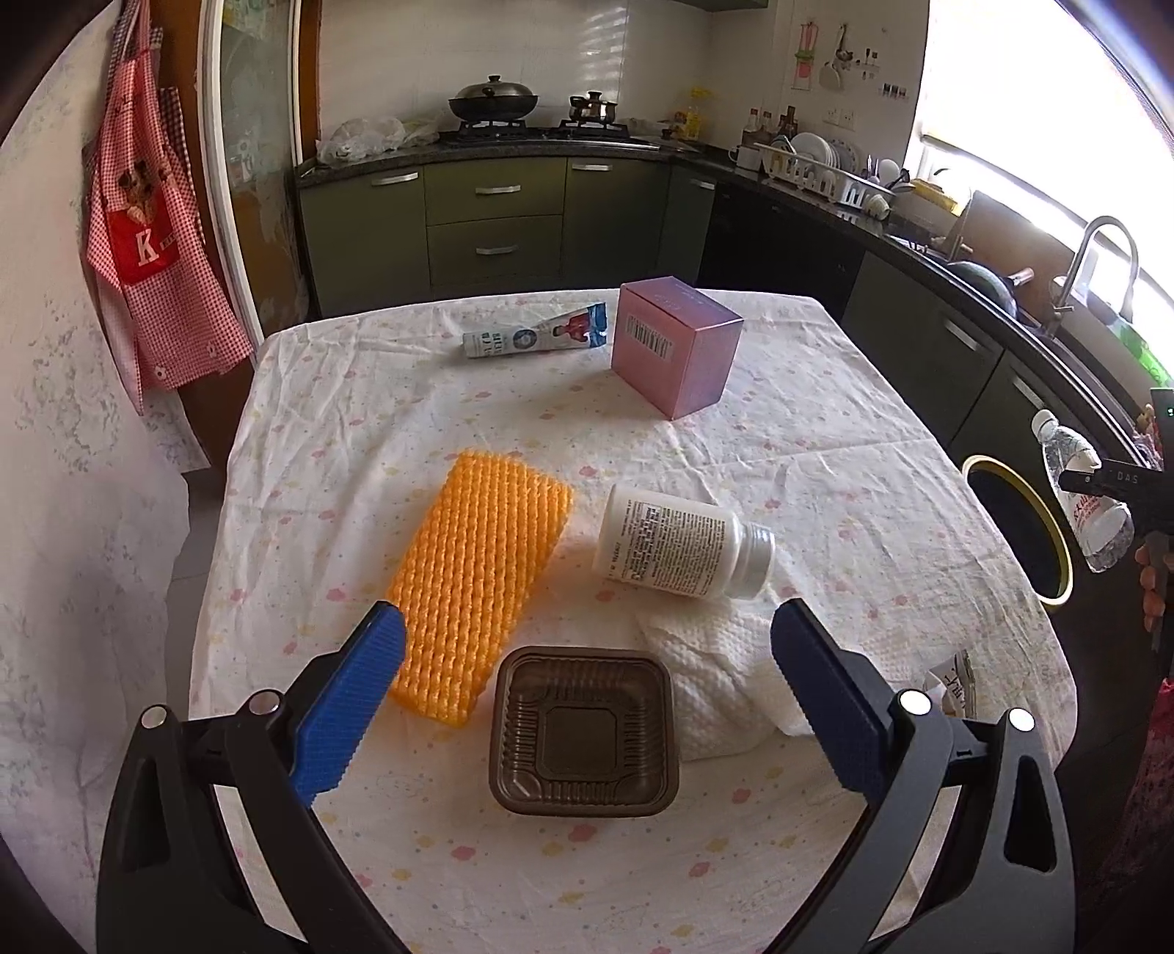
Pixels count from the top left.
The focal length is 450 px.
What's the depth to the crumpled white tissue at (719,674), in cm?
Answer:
18.5 cm.
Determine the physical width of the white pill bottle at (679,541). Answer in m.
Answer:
0.045 m.
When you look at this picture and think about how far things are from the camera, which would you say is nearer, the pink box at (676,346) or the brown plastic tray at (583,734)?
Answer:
The brown plastic tray.
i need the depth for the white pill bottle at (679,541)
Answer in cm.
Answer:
19.9 cm.
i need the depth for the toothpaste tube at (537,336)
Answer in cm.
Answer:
35.4 cm.
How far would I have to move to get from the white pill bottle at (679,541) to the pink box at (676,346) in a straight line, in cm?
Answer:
14.9 cm.
